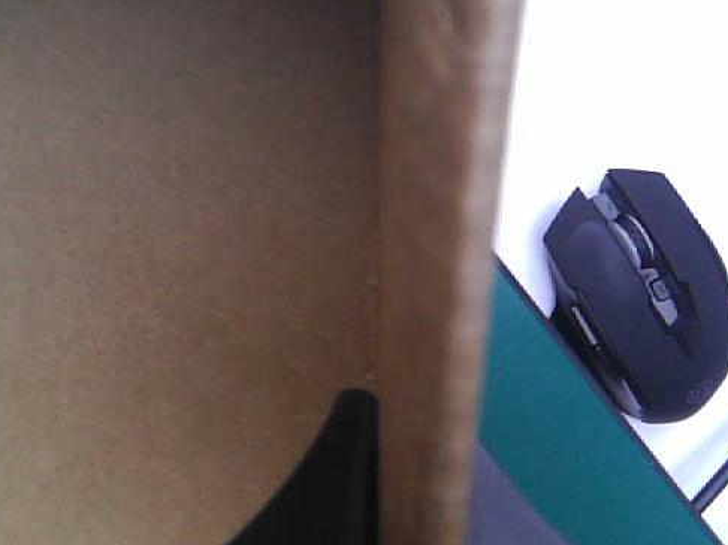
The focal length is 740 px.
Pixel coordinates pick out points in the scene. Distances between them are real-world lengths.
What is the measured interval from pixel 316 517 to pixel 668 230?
0.197m

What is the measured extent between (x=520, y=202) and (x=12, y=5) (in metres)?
0.183

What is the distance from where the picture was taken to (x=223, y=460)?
15.9 cm

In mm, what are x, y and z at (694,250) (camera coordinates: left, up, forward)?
(-111, 8, 246)

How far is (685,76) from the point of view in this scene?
272 mm

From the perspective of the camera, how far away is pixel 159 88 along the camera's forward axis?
0.136m

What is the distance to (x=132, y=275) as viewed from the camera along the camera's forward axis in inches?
5.79

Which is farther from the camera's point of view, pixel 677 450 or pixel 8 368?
pixel 677 450

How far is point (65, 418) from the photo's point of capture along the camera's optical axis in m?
0.157

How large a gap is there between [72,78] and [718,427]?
0.279 metres

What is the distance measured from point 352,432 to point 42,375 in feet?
0.269

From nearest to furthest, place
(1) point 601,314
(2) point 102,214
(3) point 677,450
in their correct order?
(2) point 102,214, (1) point 601,314, (3) point 677,450

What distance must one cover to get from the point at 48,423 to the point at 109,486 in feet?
0.061

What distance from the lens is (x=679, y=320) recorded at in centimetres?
24.7

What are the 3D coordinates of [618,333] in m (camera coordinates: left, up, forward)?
(-0.084, -0.020, 0.244)

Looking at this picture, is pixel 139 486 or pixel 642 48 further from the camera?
pixel 642 48

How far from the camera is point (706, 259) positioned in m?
0.246

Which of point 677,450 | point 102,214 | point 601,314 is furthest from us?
point 677,450

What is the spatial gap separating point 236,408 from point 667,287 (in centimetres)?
15.8

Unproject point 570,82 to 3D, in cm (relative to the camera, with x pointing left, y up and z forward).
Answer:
(-7.5, 6.9, 26.5)

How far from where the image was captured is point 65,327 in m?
0.151

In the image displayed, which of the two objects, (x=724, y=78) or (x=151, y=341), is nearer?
(x=151, y=341)

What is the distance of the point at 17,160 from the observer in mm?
141
